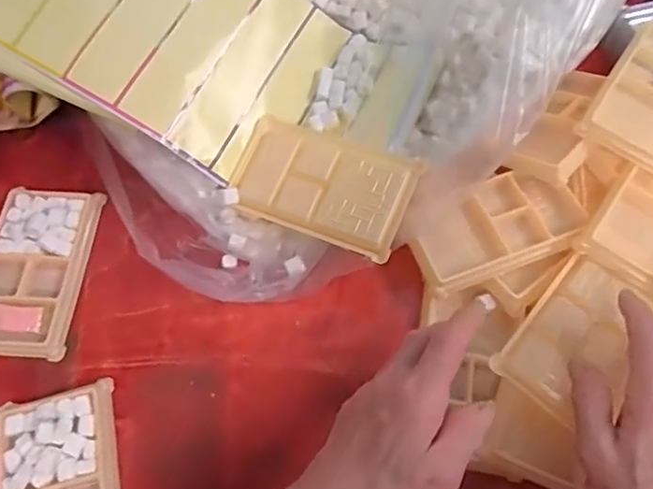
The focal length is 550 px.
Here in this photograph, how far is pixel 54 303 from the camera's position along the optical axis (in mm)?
425

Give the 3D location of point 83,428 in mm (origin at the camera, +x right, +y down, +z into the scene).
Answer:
(-167, 127, 390)

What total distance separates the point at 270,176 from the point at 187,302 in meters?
0.118

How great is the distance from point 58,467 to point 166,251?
0.546 ft

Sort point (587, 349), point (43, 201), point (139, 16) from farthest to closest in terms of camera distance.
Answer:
point (43, 201) → point (139, 16) → point (587, 349)

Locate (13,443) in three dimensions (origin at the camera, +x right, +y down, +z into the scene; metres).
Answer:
(-0.212, 0.135, 0.386)

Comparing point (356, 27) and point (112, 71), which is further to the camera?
point (356, 27)

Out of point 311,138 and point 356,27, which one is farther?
point 356,27

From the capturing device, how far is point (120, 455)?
1.279 feet

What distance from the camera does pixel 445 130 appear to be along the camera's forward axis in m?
0.415

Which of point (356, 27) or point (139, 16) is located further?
point (356, 27)

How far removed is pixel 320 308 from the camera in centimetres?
42.8

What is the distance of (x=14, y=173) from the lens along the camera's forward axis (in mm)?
496

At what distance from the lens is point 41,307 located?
0.432 metres

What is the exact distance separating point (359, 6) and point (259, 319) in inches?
11.15

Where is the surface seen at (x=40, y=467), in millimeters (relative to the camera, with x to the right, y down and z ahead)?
(-190, 148, 378)

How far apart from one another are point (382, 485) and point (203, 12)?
361 mm

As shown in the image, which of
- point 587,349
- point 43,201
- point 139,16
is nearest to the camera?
point 587,349

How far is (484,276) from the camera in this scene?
39.6cm

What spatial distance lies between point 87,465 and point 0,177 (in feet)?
0.881

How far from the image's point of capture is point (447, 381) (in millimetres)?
293

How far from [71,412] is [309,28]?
34.6 cm

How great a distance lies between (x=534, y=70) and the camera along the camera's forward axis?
37.6 centimetres
